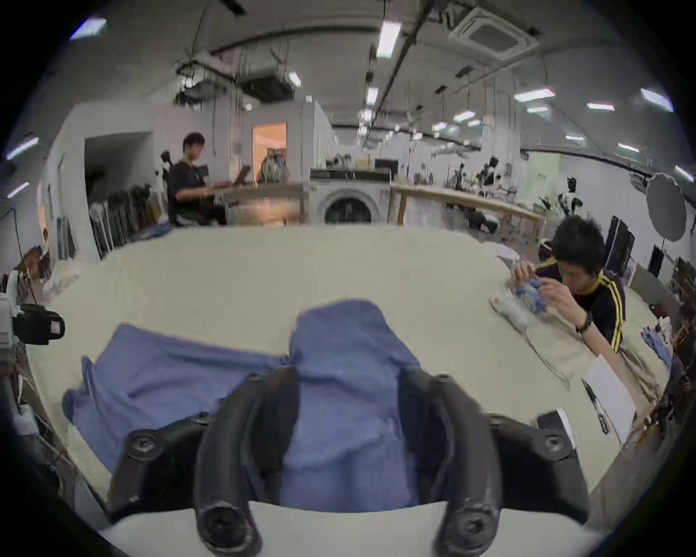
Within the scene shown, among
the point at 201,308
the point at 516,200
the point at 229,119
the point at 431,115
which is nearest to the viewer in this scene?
the point at 201,308

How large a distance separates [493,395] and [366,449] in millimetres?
210

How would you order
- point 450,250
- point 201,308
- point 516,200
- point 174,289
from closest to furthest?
1. point 201,308
2. point 174,289
3. point 450,250
4. point 516,200

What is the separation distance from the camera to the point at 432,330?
371 mm

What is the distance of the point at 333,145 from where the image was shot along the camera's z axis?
704.0cm

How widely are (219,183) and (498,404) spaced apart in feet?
7.23

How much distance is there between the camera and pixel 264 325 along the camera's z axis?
0.37 m

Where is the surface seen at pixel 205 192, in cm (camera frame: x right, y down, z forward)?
(-122.3, -73.8, 139.4)

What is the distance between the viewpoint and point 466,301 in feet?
1.49

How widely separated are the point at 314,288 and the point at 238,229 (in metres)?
0.70

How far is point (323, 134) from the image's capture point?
6.16 metres

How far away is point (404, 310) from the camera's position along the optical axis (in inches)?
16.71

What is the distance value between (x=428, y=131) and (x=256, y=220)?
26.729ft

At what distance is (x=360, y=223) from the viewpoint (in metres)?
1.53

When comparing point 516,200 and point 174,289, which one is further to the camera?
point 516,200

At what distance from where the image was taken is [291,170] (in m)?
5.59

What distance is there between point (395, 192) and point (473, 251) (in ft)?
2.78

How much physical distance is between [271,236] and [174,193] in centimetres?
132.1

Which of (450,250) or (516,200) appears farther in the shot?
(516,200)

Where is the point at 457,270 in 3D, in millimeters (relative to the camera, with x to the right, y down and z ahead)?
(352, -25, 602)

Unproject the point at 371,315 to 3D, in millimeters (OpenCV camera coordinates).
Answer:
(41, 65, 359)

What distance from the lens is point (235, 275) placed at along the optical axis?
1.729 ft

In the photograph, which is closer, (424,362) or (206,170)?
(424,362)
